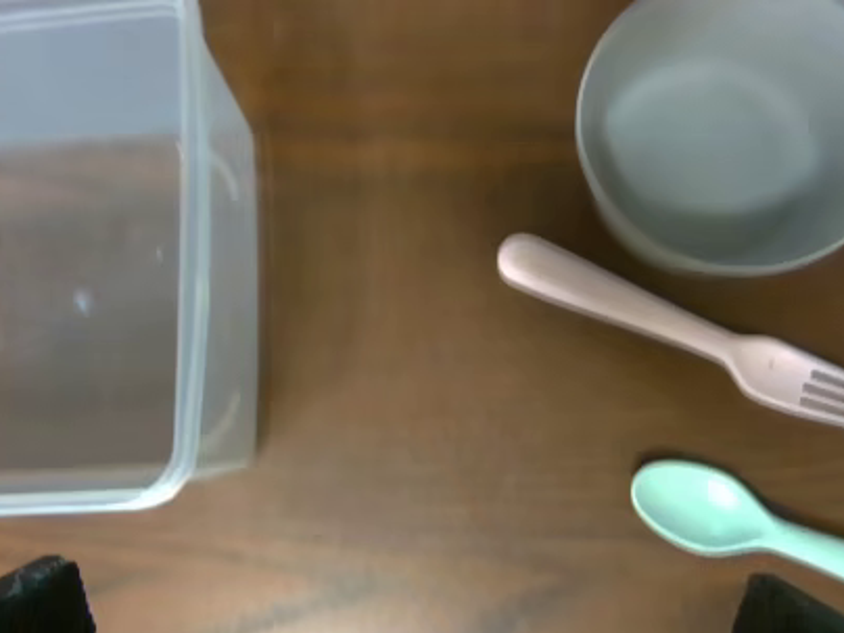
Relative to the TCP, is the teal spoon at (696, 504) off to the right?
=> Yes
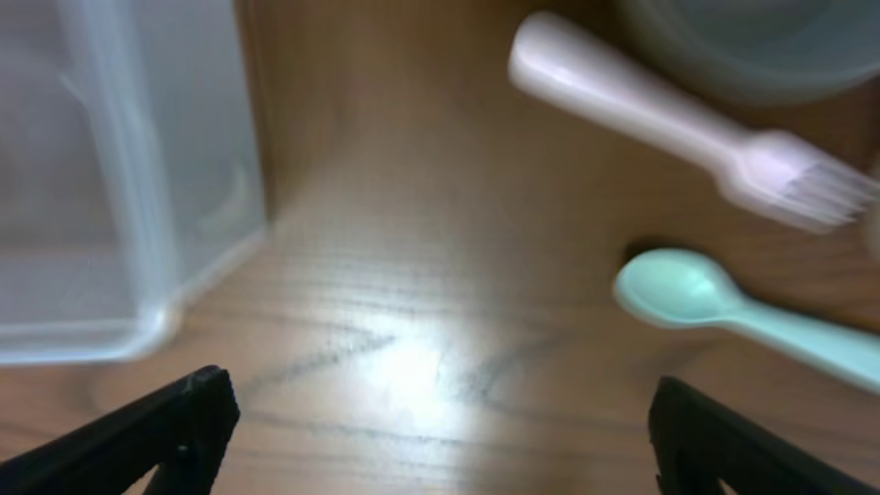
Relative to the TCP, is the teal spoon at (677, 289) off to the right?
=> Yes
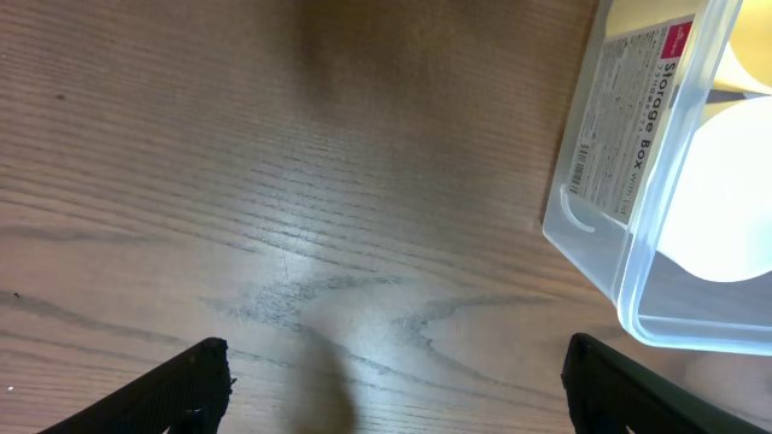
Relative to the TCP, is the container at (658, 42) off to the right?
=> Yes
